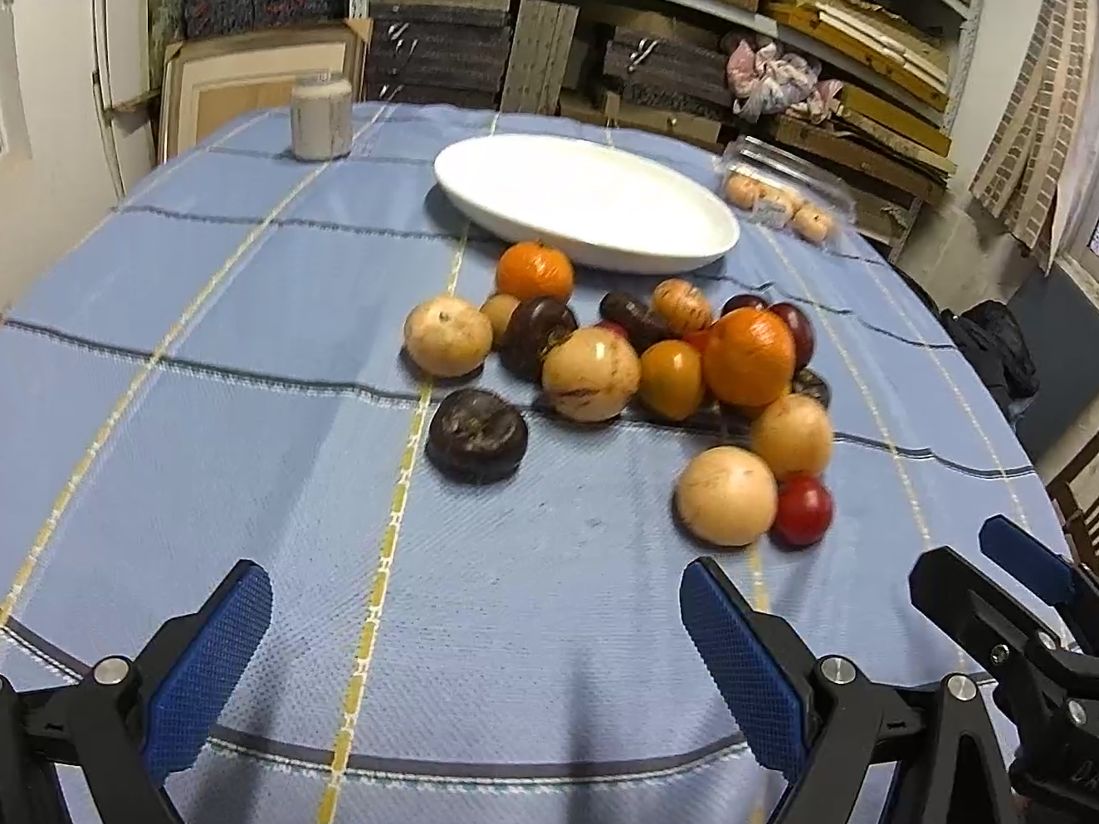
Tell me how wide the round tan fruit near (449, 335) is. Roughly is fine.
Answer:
Approximately 0.04m.
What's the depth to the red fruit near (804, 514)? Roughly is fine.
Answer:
Approximately 0.19m.
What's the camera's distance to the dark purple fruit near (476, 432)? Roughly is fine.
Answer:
Approximately 0.21m.
